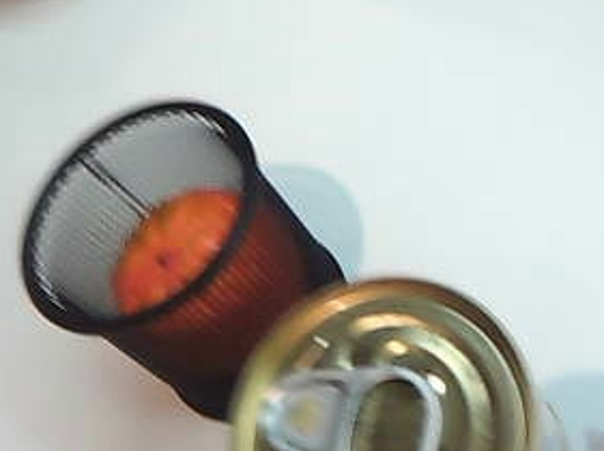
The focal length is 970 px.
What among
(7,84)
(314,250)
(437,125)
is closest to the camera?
(314,250)

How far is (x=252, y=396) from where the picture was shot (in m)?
0.187

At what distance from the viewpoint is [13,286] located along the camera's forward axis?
1.578 ft

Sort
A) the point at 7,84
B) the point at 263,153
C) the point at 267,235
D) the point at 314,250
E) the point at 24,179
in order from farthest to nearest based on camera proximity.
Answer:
1. the point at 7,84
2. the point at 24,179
3. the point at 263,153
4. the point at 314,250
5. the point at 267,235

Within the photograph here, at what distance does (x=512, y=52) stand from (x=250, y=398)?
0.938 ft

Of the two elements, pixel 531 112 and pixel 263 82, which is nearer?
pixel 531 112

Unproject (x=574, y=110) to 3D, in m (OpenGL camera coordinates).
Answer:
(0.113, 0.048, -0.402)

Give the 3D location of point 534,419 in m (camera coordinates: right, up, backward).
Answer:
(0.038, -0.032, -0.166)

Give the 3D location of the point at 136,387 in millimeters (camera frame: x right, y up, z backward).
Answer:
(-70, -68, -422)

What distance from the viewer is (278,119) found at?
0.467m

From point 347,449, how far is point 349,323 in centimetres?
2.3

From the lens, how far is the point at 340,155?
17.35 inches

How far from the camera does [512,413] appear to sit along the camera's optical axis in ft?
0.547

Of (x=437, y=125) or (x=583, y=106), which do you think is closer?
(x=583, y=106)

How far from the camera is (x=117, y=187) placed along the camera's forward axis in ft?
1.218

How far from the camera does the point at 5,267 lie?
491mm

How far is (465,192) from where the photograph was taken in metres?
0.404

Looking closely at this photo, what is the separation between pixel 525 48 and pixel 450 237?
0.098 metres

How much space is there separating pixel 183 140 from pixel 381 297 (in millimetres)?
191

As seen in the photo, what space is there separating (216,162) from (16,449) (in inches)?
6.46

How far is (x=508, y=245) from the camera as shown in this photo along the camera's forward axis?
384 millimetres

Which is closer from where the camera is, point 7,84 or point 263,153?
point 263,153

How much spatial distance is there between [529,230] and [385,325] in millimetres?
215
